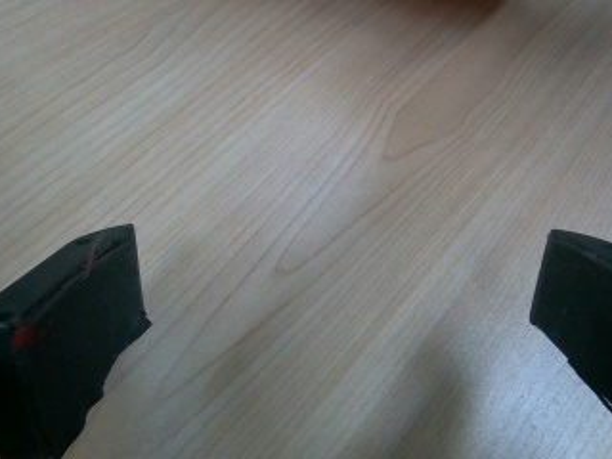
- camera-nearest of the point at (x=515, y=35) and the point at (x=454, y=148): The point at (x=454, y=148)
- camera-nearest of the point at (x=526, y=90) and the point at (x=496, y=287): The point at (x=496, y=287)
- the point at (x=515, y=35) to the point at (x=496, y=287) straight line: 12 centimeters
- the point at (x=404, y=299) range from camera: 13 centimeters
